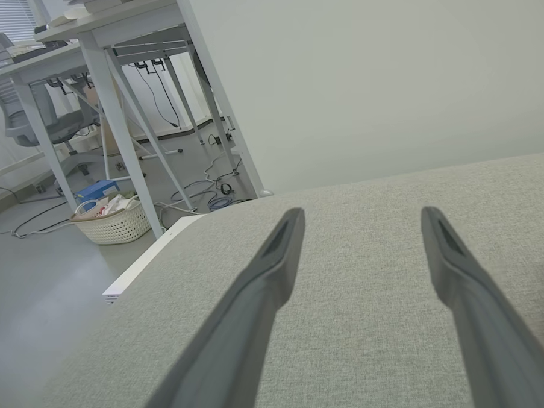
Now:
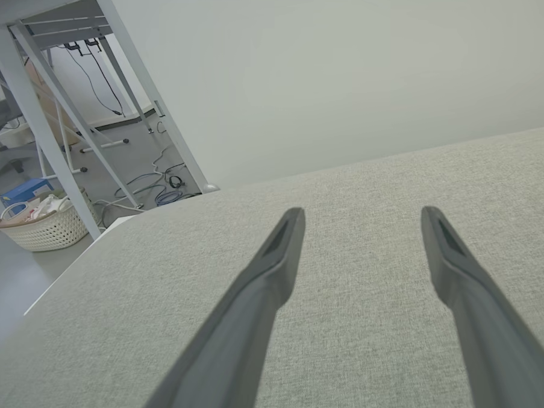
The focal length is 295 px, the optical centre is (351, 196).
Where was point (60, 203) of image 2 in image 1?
[128, 202]
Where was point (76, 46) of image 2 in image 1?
[144, 65]
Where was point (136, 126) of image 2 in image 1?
[189, 138]
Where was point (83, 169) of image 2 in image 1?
[143, 174]
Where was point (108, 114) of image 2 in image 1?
[166, 125]
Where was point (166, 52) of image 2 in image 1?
[242, 76]
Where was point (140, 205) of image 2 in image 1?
[194, 208]
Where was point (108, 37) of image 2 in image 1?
[172, 58]
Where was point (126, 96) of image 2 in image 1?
[183, 110]
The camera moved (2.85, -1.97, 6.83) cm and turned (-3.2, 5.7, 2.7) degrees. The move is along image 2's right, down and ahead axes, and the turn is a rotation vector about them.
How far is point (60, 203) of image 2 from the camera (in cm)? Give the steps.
Match in image 1: (128, 202)
Lens distortion: too large to triangulate
Depth: about 107.3 cm
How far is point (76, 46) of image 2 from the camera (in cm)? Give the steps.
Match in image 1: (144, 65)
Lens distortion: too large to triangulate
Depth: about 177.7 cm
